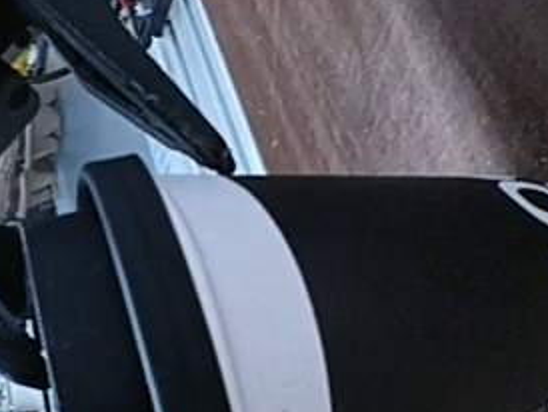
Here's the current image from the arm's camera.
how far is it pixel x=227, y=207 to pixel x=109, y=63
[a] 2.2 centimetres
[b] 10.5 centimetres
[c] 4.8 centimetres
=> c
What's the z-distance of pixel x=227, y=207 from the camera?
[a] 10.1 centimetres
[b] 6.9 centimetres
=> a
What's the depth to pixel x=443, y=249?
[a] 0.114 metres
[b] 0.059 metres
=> a
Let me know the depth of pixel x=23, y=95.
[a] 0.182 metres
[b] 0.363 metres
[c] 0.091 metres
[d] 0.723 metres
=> a
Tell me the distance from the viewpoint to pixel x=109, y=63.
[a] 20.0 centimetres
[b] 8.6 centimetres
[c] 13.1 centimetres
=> c
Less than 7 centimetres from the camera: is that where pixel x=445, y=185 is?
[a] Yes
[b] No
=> b
